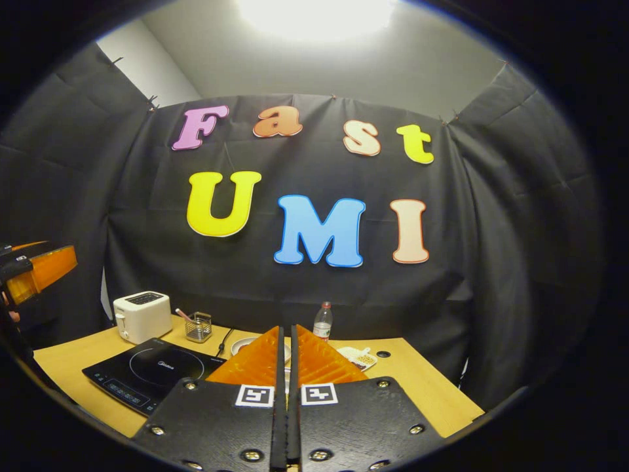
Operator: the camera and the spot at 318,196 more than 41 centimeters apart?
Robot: Yes
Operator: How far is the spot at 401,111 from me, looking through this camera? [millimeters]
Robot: Approximately 936 millimeters
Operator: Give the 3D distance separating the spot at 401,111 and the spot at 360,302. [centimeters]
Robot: Approximately 116.3 centimeters
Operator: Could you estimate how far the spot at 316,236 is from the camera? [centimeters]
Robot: Approximately 81.5 centimeters
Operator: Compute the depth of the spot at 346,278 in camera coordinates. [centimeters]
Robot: Approximately 80.1 centimeters
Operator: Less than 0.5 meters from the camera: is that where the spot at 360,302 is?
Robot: No
